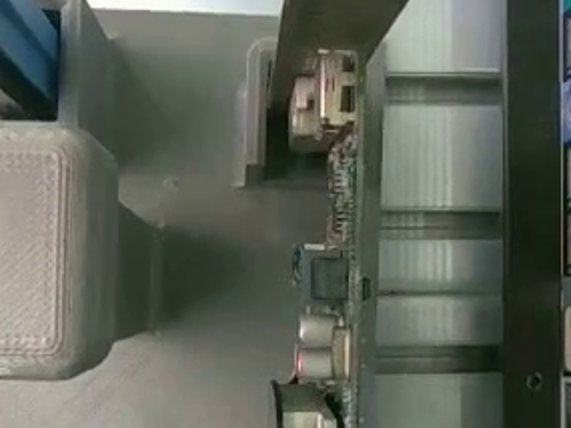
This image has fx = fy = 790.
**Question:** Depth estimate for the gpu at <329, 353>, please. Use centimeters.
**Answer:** 14.8 centimeters

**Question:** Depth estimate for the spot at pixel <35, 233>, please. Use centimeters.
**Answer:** 8.8 centimeters

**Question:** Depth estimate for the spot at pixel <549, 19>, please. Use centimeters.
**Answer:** 22.7 centimeters

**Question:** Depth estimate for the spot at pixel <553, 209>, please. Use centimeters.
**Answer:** 22.2 centimeters

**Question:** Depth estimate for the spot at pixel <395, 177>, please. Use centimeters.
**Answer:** 23.9 centimeters

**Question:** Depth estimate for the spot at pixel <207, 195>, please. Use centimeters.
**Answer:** 23.2 centimeters

